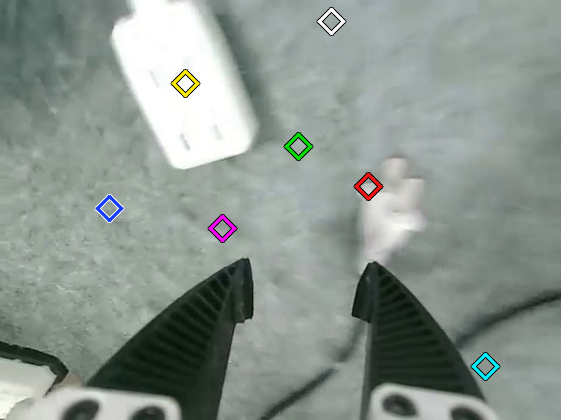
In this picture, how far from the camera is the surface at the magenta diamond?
6.7 inches.

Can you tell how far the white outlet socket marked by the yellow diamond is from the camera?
4.8 inches.

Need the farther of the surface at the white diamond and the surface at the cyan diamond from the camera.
The surface at the cyan diamond.

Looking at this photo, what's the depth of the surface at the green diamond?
5.9 inches.

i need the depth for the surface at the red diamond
6.1 inches.

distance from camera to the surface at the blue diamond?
6.6 inches.

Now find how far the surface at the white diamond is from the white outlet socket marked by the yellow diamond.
2.0 inches.

